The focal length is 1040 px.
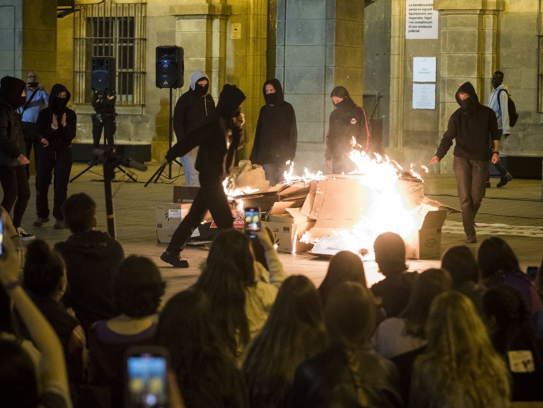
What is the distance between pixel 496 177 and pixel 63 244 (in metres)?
16.7

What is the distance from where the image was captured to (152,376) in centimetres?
241

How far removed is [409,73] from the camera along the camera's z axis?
22.3 meters

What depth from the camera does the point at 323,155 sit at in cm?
1554

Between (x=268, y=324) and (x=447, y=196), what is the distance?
1258cm

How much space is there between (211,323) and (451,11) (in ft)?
59.6

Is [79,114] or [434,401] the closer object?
[434,401]

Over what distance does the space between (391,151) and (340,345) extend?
19124mm

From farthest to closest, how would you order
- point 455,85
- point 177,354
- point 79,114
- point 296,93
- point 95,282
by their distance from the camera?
point 79,114, point 455,85, point 296,93, point 95,282, point 177,354

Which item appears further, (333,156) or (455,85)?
(455,85)

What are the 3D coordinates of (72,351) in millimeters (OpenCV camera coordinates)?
(-861, 638, 4500)

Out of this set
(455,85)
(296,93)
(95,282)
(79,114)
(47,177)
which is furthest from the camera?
(79,114)

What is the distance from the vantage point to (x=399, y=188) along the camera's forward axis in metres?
10.3

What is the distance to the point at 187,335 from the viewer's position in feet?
11.9

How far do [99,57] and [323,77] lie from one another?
6.57 m

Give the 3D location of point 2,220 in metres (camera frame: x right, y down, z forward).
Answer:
(-1.61, 0.10, 6.20)

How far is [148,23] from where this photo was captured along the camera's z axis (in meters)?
24.8

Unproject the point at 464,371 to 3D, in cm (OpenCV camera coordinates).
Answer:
(69, 60, 371)

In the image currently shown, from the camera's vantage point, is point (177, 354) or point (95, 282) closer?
point (177, 354)

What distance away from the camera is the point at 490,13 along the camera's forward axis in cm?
2095

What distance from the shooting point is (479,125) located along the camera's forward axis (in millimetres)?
11335

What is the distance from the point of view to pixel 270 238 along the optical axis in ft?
19.5

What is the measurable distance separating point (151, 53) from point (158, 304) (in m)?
20.9
